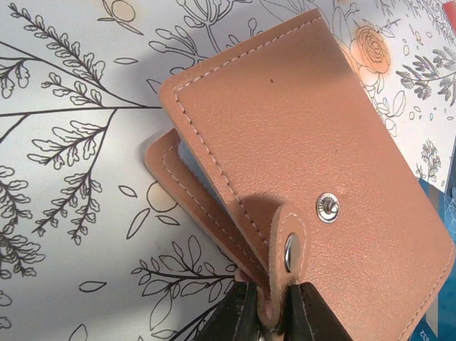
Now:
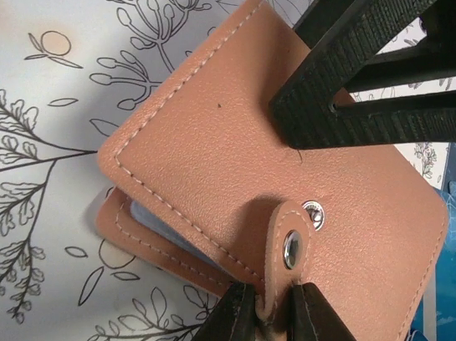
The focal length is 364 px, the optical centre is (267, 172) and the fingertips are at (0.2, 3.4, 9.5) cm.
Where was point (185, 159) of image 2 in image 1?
[232, 114]
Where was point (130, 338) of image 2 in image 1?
[169, 276]
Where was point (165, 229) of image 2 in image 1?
[205, 176]
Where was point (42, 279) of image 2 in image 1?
[98, 210]
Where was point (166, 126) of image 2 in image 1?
[224, 81]
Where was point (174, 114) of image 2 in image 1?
[231, 75]
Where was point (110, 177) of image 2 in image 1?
[167, 110]
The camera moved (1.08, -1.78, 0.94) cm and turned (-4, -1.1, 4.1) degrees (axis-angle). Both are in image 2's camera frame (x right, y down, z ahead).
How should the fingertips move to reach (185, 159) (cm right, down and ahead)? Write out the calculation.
In image 1: (232, 114)
Lens distortion: small
Without the rotation = (232, 114) rotated by (4, 1.1, -4.1) degrees = (234, 90)
Disparity in y = 90 - 159 = -69 px
Pixels from centre = 90 - 172 = -82 px
Depth = (focal length × move down - pixels from centre × move ahead) / disparity = (364 × (-1.78) - (-82) × 0.94) / (-69) = (-647.92 - (-77.08)) / (-69) = -570.84 / (-69) = 8.3 cm
Right of the camera = (x - centre x) × depth / focal length = (185 - 267) × 8.3 / 364 = -1.9 cm
Down from the camera = (y - centre y) × depth / focal length = (159 - 172) × 8.3 / 364 = -0.3 cm
Offset = (right, down, depth) - fingertips = (-1.9, -0.3, 8.3) - (0.2, 3.4, 9.5) = (-2.1, -3.7, -1.2) cm
Would closing now pinch that exact spot? no
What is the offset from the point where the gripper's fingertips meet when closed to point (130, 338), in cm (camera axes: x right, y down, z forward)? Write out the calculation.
In image 1: (169, 276)
Lens distortion: small
Without the rotation = (169, 276) rotated by (4, 1.1, -4.1) degrees = (185, 255)
Disparity in y = 255 - 338 = -83 px
Pixels from centre = 255 - 172 = 83 px
Depth = (focal length × move down - pixels from centre × move ahead) / disparity = (364 × (-1.78) - 83 × 0.94) / (-83) = (-647.92 - 78.02) / (-83) = -725.94 / (-83) = 8.7 cm
Right of the camera = (x - centre x) × depth / focal length = (130 - 267) × 8.7 / 364 = -3.3 cm
Down from the camera = (y - centre y) × depth / focal length = (338 - 172) × 8.7 / 364 = 4.0 cm
Offset = (right, down, depth) - fingertips = (-3.3, 4.0, 8.7) - (0.2, 3.4, 9.5) = (-3.5, 0.6, -0.8) cm
Would closing now pinch that exact spot? maybe
